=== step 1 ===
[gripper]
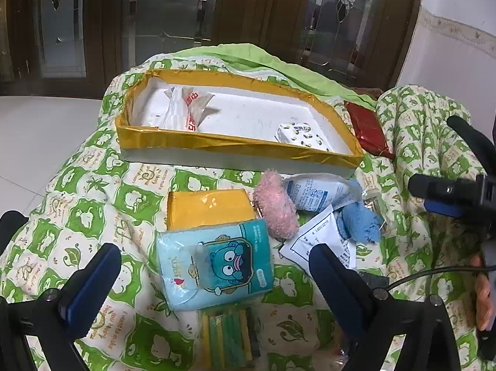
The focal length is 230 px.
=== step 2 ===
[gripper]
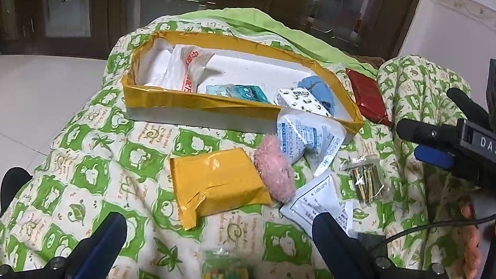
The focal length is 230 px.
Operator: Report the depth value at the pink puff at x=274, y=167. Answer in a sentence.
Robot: The pink puff at x=274, y=167 lies at roughly 18.3 cm from the camera.
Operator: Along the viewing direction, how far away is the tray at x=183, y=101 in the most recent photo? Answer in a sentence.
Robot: From the lens, the tray at x=183, y=101 in the most recent photo is about 21.7 cm away.
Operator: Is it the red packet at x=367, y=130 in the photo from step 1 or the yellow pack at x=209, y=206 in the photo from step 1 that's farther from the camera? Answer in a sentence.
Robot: Between the red packet at x=367, y=130 in the photo from step 1 and the yellow pack at x=209, y=206 in the photo from step 1, the more distant from the lens is the red packet.
